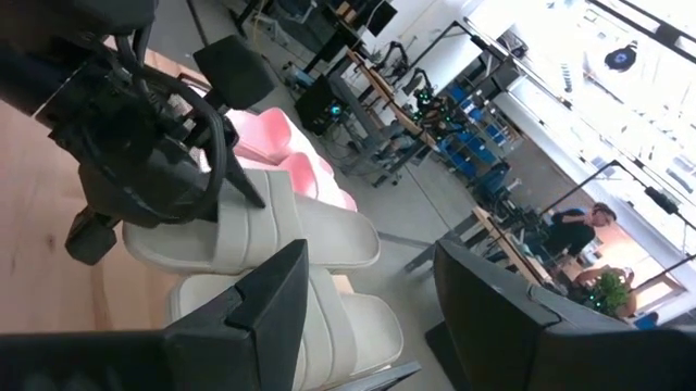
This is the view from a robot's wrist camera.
The spot at pixel x=20, y=89 further away than the spot at pixel x=33, y=200?
Answer:
no
The spot at pixel x=183, y=72 further away than the spot at pixel x=494, y=163?
Answer:
no
The spot at pixel x=560, y=187 further away than the spot at pixel x=57, y=197?
Answer:
yes
